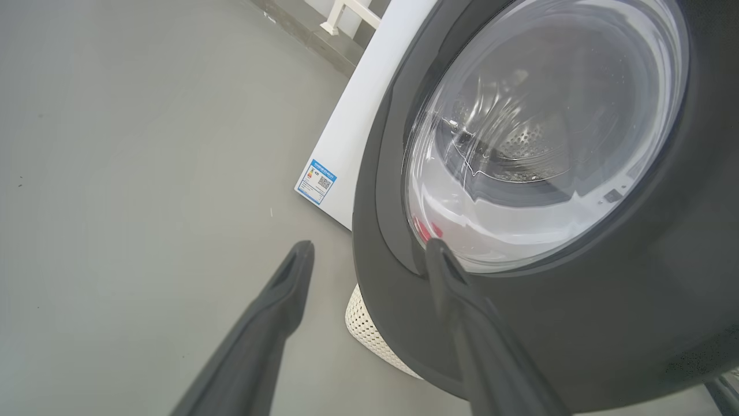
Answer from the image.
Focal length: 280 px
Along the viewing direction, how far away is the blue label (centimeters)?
70

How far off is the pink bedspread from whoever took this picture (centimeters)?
Pink bedspread not visible.

